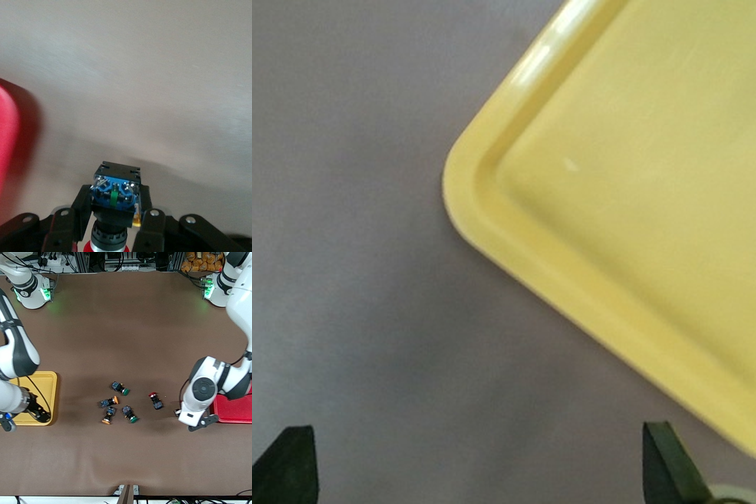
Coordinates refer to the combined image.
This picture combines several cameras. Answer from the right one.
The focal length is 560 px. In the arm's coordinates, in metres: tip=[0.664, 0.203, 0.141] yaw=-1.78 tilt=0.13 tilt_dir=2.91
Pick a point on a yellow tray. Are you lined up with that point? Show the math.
Yellow tray: at (744, 171)
Going straight down, the gripper lands at: (494, 277)
Offset right in the picture ≈ 0.133 m
Offset up in the picture ≈ 0.056 m
Picture right, in the arm's axes = (cos(yaw), sin(yaw)) = (cos(-1.78), sin(-1.78)) = (-0.208, -0.978)
Picture up, in the arm's axes = (-sin(yaw), cos(yaw)) = (0.978, -0.208)
Move = offset right × picture right + offset up × picture up = 0.133 × (-0.208, -0.978) + 0.056 × (0.978, -0.208) = (0.027, -0.142) m
Target = tip + move = (0.664, 0.203) + (0.027, -0.142) = (0.691, 0.061) m
Distance to move = √(0.027² + (-0.142)²) = 0.145 m
Lined up (within 0.02 m)? 0.145 ≥ 0.02, so no
